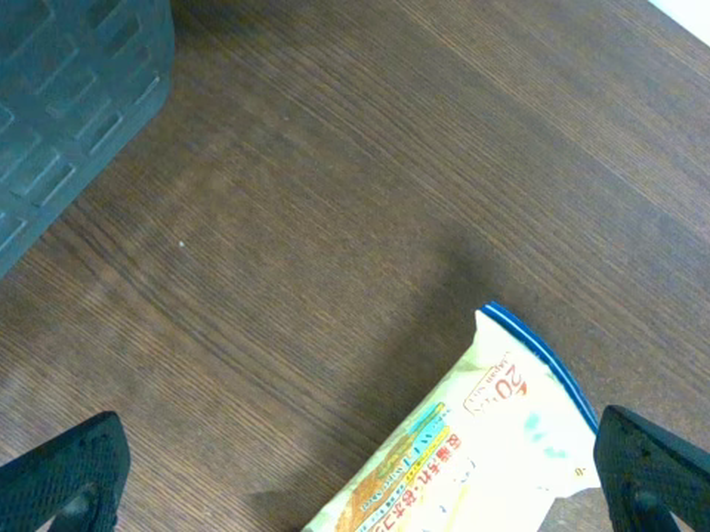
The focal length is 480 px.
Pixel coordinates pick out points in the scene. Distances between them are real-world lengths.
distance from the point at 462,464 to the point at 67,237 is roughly 26 cm
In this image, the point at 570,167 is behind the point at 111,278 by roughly 5 cm.
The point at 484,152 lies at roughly 34 cm from the camera.
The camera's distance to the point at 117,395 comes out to 28 cm.
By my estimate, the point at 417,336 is 31 cm from the camera.
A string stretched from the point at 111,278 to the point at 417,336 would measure 19 cm.
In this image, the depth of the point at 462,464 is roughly 26 cm.
